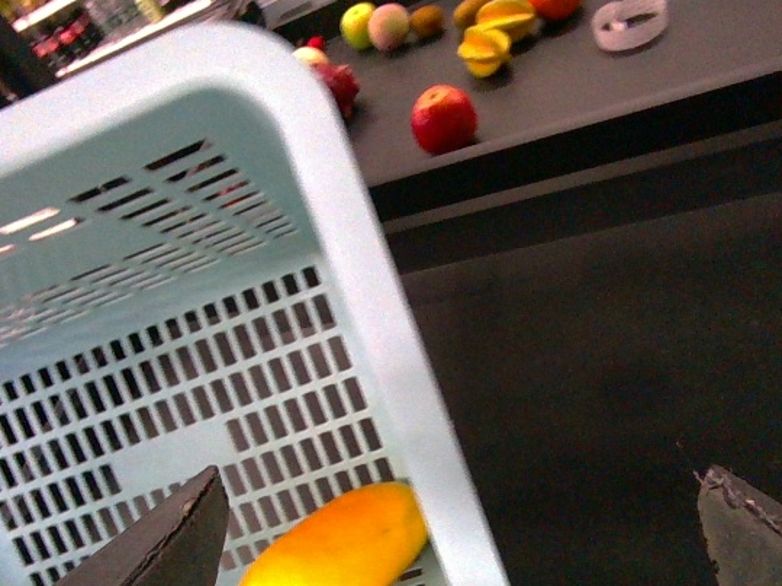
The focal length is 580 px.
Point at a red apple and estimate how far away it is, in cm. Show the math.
Pixel: (446, 122)
Edge pixels: (413, 128), (473, 108)
Apparent span = sqrt((473 - 413)**2 + (128 - 108)**2) = 63 px
Real span ~ 8.9 cm
Distance from the camera = focal length * real span / apparent span = 580 * 8.9 / 63 = 81.9 cm
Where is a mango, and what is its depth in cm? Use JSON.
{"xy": [359, 543], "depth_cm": 31.1}
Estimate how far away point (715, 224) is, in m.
0.569
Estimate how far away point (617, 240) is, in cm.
60.7
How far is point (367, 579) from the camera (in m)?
0.306
